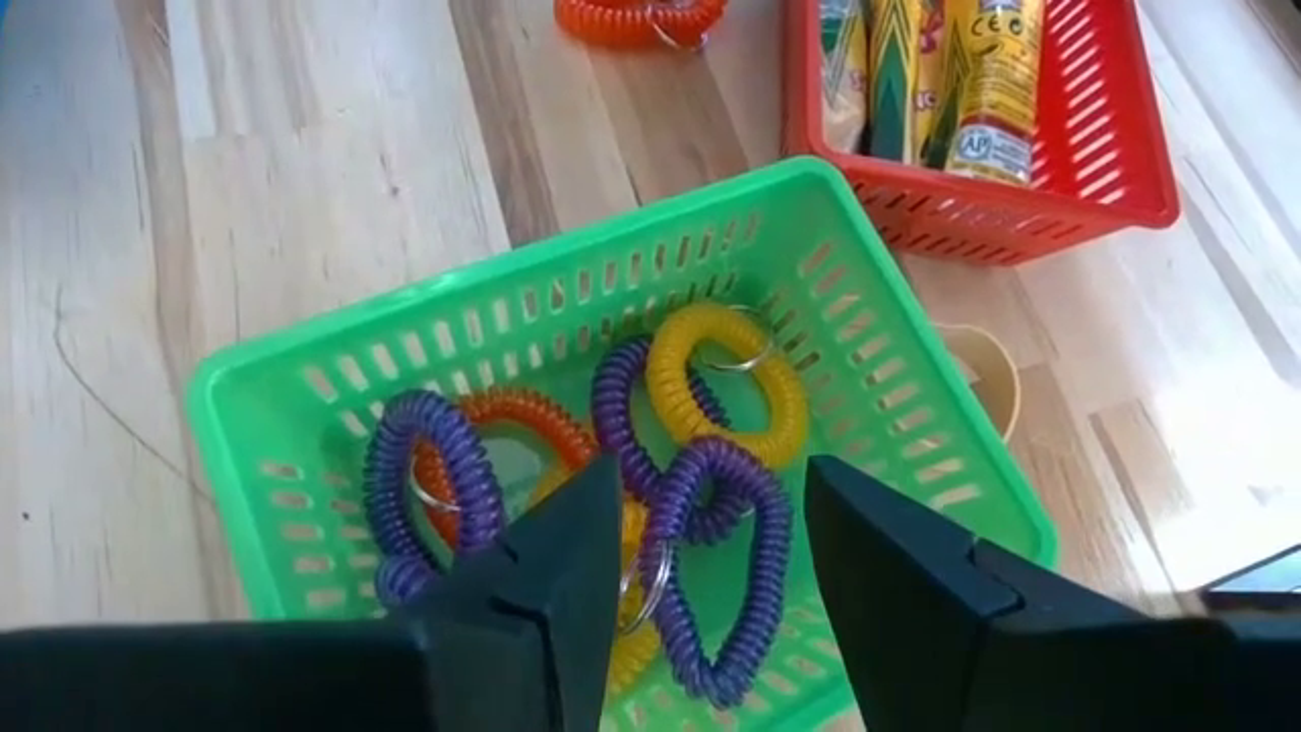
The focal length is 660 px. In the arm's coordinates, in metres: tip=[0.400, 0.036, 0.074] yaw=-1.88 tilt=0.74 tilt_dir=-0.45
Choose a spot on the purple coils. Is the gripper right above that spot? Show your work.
Purple coils: pixel (716, 533)
Spot straight below the gripper: (681, 522)
Offset right in the image ~ 0.012 m
Offset up in the image ~ -0.001 m
Image right, in the arm's axes = (cos(yaw), sin(yaw)) = (cos(-1.88), sin(-1.88)) = (-0.304, -0.953)
Image up, in the arm's axes = (-sin(yaw), cos(yaw)) = (0.953, -0.304)
Move = offset right * image right + offset up * image up = 0.012 * (-0.304, -0.953) + (-0.001) * (0.953, -0.304) = (-0.005, -0.011) m
Goal = tip + move = (0.400, 0.036) + (-0.005, -0.011) = (0.395, 0.025) m
Distance to move = sqrt((-0.005)**2 + (-0.011)**2) = 0.012 m
Lined up (within 0.02 m)? 0.012 < 0.02, so yes
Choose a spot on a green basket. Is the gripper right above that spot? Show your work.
Green basket: pixel (275, 377)
Spot straight below the gripper: (681, 522)
Offset right in the image ~ -0.086 m
Offset up in the image ~ 0.024 m
Image right, in the arm's axes = (cos(yaw), sin(yaw)) = (cos(-1.88), sin(-1.88)) = (-0.304, -0.953)
Image up, in the arm's axes = (-sin(yaw), cos(yaw)) = (0.953, -0.304)
Move = offset right * image right + offset up * image up = -0.086 * (-0.304, -0.953) + 0.024 * (0.953, -0.304) = (0.049, 0.075) m
Goal = tip + move = (0.400, 0.036) + (0.049, 0.075) = (0.449, 0.111) m
Distance to move = sqrt(0.049**2 + 0.075**2) = 0.090 m
Lined up (within 0.02 m)? 0.090 >= 0.02, so no
